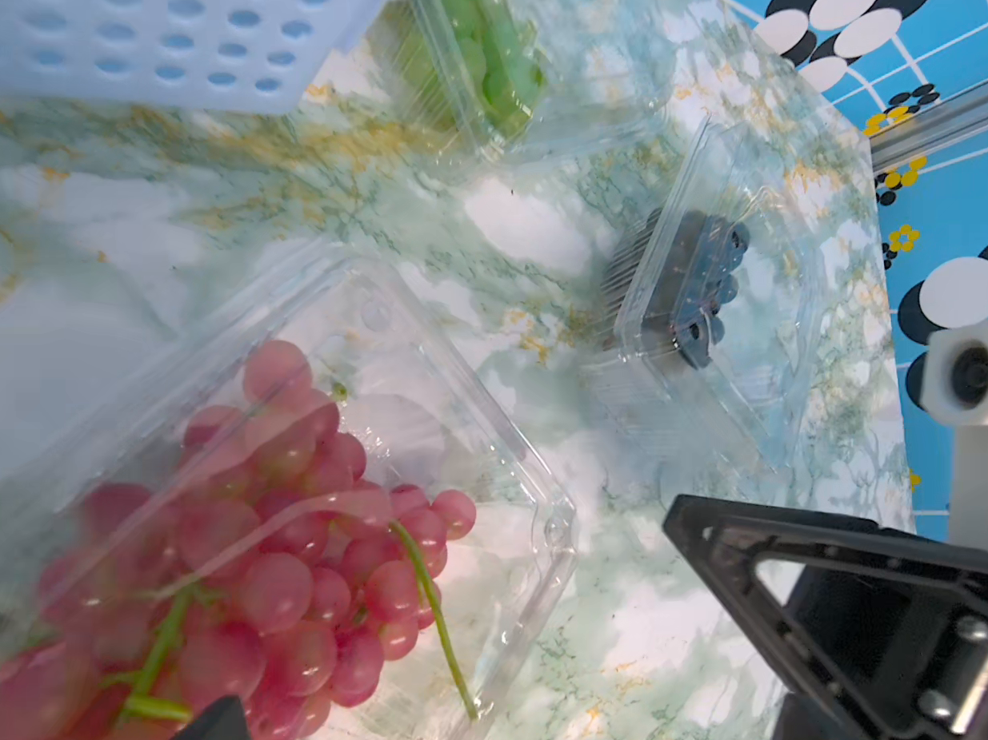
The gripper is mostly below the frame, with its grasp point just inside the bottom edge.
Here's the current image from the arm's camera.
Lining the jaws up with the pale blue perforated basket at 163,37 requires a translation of 9.7 centimetres left and 11.0 centimetres up.
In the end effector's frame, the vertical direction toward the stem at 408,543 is down.
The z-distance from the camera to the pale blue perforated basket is 15.3 centimetres.
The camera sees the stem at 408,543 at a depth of 18.4 centimetres.
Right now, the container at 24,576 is 14.5 centimetres from the gripper tips.
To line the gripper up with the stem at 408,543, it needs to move 3.2 centimetres left.
